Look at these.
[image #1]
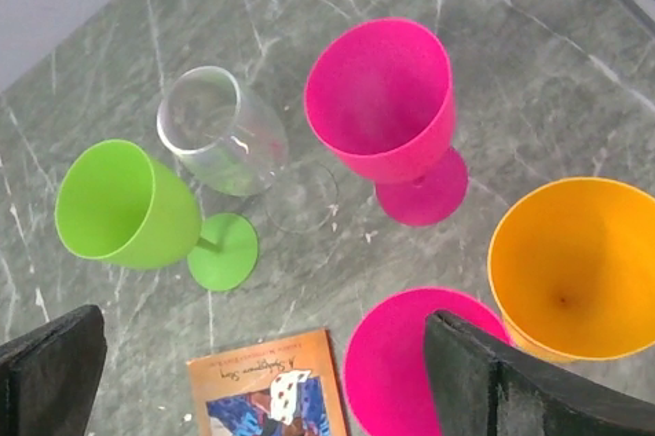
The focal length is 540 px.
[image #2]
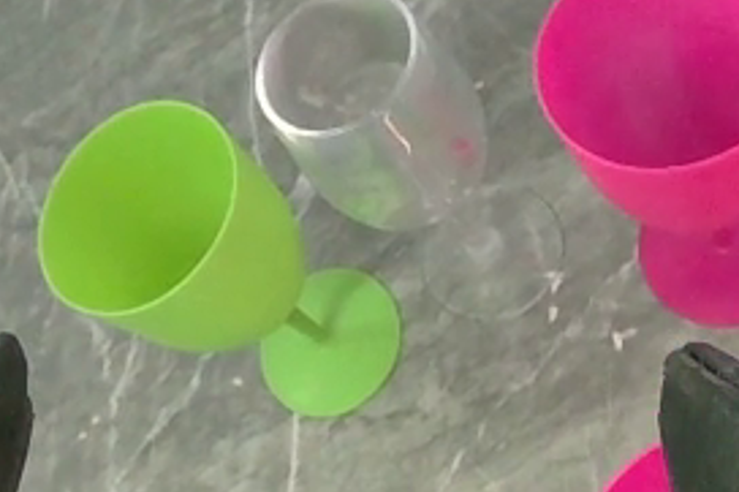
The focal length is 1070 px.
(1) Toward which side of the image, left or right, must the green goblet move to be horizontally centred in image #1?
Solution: right
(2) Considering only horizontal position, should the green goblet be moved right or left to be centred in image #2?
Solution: right
